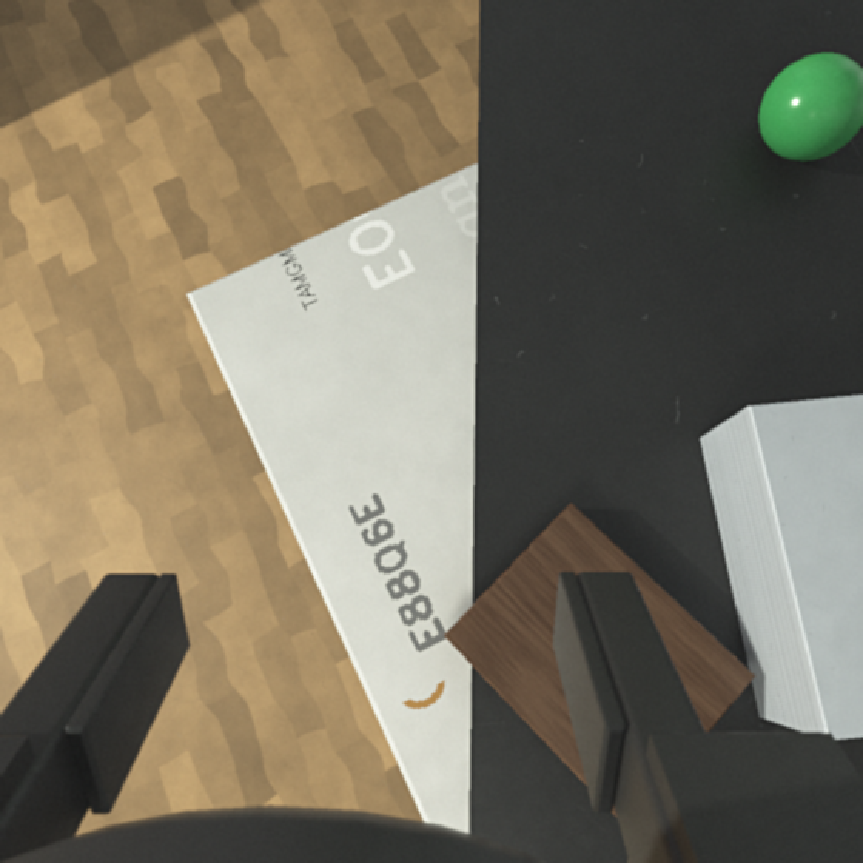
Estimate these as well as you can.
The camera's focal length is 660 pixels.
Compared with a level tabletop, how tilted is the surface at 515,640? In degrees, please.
0 deg

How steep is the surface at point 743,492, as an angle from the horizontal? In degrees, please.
90 deg

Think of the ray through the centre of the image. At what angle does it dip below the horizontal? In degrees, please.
75 deg

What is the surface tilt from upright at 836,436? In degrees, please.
90 deg

